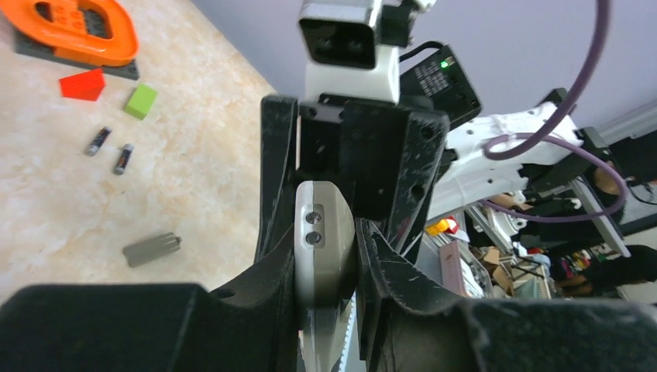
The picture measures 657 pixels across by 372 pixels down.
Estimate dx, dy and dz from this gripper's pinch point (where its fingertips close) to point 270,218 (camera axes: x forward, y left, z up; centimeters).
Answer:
(3.8, 3.5, 0.1)

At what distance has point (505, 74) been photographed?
0.68 m

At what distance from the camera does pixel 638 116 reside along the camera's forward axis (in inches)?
26.72

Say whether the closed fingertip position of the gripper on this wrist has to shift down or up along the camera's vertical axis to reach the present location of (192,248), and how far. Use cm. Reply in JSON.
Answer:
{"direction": "down", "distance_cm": 5.9}

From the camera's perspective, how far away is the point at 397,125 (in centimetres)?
19.2

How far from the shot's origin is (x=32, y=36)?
0.37 m

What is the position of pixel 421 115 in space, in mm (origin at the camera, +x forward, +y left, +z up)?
(183, -47, 38)

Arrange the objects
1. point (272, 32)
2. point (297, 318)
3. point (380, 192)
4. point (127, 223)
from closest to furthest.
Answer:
point (297, 318), point (380, 192), point (127, 223), point (272, 32)

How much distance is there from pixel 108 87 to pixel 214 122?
154 mm

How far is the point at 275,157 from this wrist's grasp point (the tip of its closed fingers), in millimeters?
68

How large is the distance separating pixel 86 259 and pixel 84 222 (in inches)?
1.57

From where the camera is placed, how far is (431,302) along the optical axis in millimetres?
72

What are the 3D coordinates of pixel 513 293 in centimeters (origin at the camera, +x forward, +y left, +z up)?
(277.8, -149.9, -89.8)

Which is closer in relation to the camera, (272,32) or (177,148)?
(177,148)

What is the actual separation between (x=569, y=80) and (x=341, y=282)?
0.76 metres

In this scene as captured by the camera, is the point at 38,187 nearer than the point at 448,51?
No

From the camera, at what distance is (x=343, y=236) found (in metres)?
0.11

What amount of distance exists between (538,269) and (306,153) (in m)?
3.30

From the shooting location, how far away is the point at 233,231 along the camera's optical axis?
1.566 feet

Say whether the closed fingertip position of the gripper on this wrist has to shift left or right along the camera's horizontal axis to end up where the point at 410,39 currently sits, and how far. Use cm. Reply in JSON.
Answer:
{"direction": "right", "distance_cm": 4.0}

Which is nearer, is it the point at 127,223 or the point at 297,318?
the point at 297,318

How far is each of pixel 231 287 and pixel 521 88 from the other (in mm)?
767

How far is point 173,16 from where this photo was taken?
59.5cm

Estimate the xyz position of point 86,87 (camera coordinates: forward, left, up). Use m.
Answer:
(0.392, 0.293, 0.116)

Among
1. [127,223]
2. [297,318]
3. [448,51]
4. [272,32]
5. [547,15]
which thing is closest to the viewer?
[297,318]

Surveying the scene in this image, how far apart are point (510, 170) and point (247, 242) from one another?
382mm

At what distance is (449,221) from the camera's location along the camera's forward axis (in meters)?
0.98
